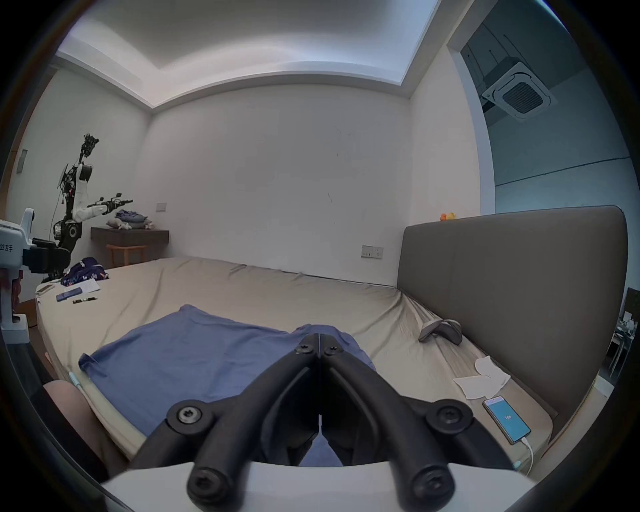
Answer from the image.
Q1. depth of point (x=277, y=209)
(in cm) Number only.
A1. 150.4

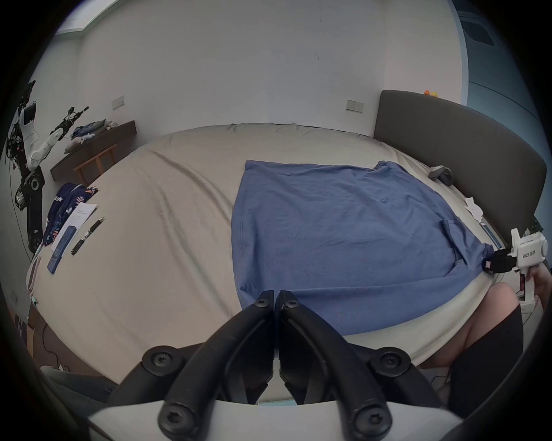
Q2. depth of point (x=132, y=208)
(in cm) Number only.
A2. 30.7

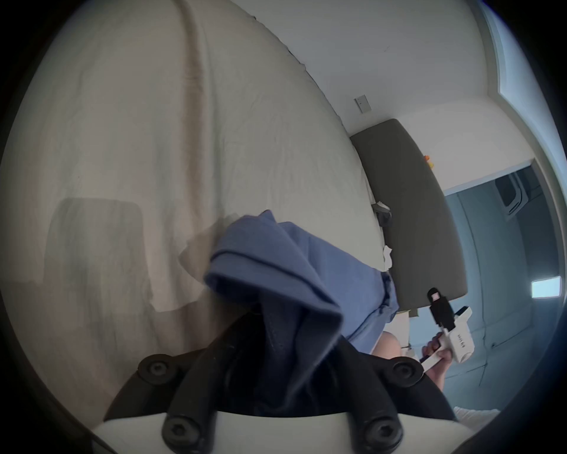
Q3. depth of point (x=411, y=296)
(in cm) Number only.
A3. 71.8

